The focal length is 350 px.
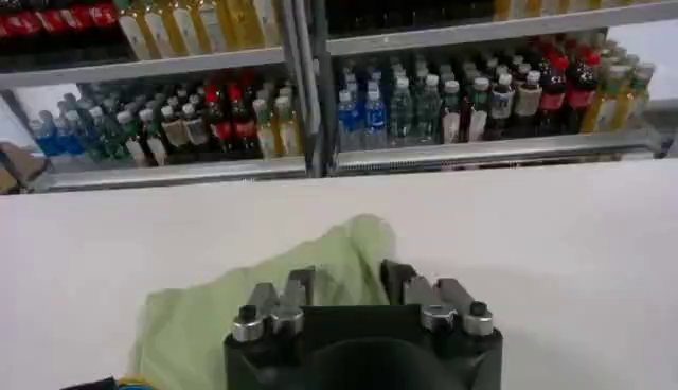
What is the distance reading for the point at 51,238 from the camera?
0.274m

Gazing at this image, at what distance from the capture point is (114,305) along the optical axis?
0.728 ft

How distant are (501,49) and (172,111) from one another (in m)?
1.035

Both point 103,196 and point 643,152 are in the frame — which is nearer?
point 103,196

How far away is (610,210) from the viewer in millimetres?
260

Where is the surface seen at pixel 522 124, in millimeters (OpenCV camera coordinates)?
(529, -228, 1028)

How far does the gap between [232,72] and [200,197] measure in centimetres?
91.5

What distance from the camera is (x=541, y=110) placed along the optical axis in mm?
1002

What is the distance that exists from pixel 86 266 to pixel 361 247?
0.198m

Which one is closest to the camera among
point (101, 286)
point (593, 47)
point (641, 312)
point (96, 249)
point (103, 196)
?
point (641, 312)

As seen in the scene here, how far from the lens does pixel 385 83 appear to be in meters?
1.062

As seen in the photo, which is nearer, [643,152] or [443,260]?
[443,260]

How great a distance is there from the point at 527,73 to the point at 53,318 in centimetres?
113.0

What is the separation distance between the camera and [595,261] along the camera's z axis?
225mm

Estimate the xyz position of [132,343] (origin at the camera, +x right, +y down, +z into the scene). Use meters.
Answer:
(-0.122, 0.082, 0.201)

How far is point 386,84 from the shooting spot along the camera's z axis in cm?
106.0

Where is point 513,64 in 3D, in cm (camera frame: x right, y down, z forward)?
(50.6, -40.9, 103.5)

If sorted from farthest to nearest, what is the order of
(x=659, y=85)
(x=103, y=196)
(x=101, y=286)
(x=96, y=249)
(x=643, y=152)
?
1. (x=659, y=85)
2. (x=643, y=152)
3. (x=103, y=196)
4. (x=96, y=249)
5. (x=101, y=286)

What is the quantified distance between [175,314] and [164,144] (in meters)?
0.961

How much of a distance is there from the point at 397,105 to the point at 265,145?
1.313ft

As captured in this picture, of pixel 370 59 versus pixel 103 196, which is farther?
pixel 370 59

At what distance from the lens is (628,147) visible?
0.953 meters

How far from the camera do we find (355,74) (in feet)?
3.607
